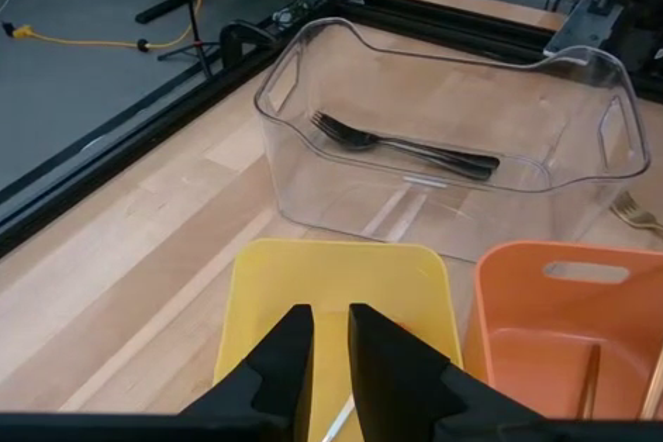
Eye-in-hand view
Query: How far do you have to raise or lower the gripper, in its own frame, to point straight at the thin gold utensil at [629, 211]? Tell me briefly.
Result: Go 50 millimeters down.
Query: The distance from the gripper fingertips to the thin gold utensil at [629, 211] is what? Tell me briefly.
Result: 394 millimeters, roughly.
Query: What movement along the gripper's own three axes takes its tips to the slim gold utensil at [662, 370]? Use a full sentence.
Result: The fingertips need to go 182 millimeters right, 85 millimeters down and 99 millimeters forward.
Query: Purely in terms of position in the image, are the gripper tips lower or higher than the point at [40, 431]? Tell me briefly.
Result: The gripper tips are higher in the image.
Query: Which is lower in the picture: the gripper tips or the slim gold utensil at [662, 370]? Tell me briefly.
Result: In the picture, the slim gold utensil at [662, 370] appears lower than the gripper tips.
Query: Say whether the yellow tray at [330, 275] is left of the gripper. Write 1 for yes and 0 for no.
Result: 0
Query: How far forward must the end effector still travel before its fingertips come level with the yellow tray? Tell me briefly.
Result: 182 millimeters along the approach axis.
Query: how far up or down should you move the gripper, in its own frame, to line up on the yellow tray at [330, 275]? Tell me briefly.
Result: Move the gripper 69 millimeters down.
